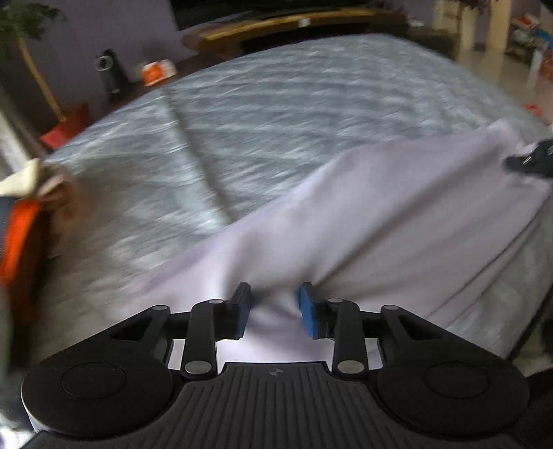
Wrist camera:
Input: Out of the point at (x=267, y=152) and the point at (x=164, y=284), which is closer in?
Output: When the point at (x=267, y=152) and the point at (x=164, y=284) are compared by distance to the camera, the closer is the point at (x=164, y=284).
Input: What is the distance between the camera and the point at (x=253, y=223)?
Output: The estimated depth of the point at (x=253, y=223) from the camera is 183 mm.
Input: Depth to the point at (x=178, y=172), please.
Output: Seen from the camera, the point at (x=178, y=172) lies at a depth of 260 mm.
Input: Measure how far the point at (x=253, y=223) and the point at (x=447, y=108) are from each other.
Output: Taking depth into account, the point at (x=253, y=223) and the point at (x=447, y=108) are 322 mm apart.
